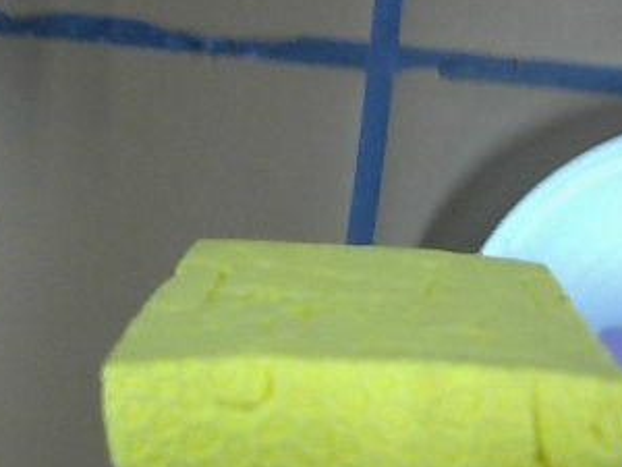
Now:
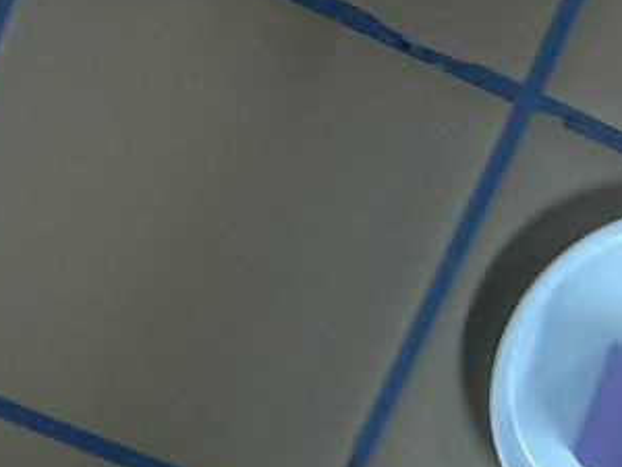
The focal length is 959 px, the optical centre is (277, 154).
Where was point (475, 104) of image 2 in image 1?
[316, 87]
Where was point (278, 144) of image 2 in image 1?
[88, 216]
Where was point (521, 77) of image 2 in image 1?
[364, 39]
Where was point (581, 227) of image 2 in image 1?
[509, 197]
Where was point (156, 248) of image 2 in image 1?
out of view
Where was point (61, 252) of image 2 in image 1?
out of view
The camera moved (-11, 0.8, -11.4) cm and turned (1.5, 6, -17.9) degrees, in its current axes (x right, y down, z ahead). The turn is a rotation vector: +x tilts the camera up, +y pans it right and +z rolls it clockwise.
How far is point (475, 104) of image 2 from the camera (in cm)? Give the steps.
In image 1: (316, 87)
Lens distortion: small
Without the rotation = (316, 87) rotated by (-1.5, -6, 17.9) degrees = (232, 111)
Parallax in x = 232 - 475 = -243 px
Pixels from centre = 232 - 277 = -45 px
Depth = (focal length * move right - pixels from centre * move ahead) / parallax = (959 * (-11) - (-45) * (-11.4)) / (-243) = (-10549 - 513) / (-243) = -11062 / (-243) = 45.5 cm
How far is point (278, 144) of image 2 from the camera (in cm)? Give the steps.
In image 1: (88, 216)
Lens distortion: small
Without the rotation = (88, 216) rotated by (-1.5, -6, 17.9) degrees = (-32, 164)
Parallax in x = -32 - 278 = -310 px
Pixels from centre = -32 - 277 = -309 px
Depth = (focal length * move right - pixels from centre * move ahead) / parallax = (959 * (-11) - (-309) * (-11.4)) / (-310) = (-10549 - 3522.6) / (-310) = -14071.6 / (-310) = 45.4 cm
